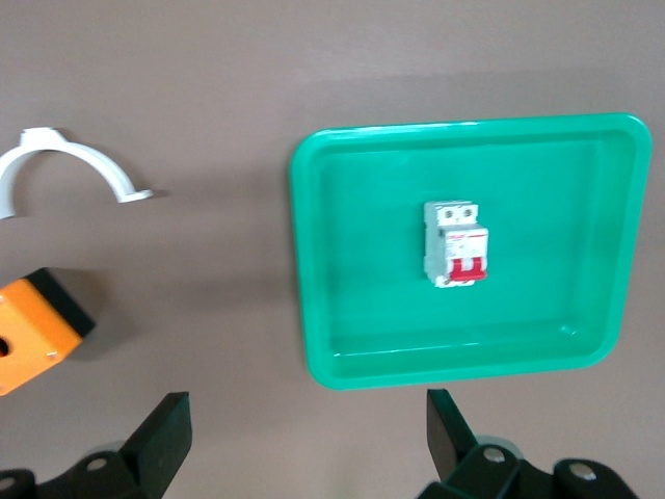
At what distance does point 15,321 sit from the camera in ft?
1.10

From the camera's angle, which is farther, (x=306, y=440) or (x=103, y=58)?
(x=306, y=440)

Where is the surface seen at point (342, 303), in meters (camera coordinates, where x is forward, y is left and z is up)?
(0.420, -0.008, -0.054)

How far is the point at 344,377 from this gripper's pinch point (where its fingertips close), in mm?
266

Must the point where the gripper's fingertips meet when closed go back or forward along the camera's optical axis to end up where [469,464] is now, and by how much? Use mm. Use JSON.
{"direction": "back", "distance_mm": 62}

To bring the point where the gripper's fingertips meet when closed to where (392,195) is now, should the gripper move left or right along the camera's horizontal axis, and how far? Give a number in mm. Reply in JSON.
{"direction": "right", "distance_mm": 66}

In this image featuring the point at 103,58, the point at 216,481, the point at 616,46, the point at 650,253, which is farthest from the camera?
the point at 216,481

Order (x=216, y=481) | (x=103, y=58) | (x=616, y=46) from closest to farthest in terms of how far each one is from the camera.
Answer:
1. (x=103, y=58)
2. (x=616, y=46)
3. (x=216, y=481)

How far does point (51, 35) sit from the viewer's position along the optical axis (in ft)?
1.08

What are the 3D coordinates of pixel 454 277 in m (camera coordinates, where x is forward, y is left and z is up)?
(0.349, -0.104, -0.022)

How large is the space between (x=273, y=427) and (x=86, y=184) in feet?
1.06

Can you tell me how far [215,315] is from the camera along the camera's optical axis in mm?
416

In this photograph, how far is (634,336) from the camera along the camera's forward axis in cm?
46.0

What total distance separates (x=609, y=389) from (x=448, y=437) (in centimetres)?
48.1

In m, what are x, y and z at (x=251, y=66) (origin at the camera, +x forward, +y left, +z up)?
(0.348, 0.072, 0.161)

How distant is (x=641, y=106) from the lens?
383 millimetres

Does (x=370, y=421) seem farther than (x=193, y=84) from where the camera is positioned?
Yes

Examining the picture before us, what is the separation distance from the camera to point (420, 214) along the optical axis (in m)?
0.40

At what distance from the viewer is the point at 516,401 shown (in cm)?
47.5

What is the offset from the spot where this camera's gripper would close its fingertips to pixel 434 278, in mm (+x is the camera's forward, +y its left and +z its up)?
(220, -106, 34)

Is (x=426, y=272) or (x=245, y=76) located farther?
(x=426, y=272)

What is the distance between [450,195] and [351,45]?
0.17 m

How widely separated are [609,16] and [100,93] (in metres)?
0.46

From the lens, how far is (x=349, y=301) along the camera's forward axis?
0.42 meters

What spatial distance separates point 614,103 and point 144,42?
1.415 feet

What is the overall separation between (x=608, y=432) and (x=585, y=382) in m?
0.09

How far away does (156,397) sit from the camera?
44.0 cm
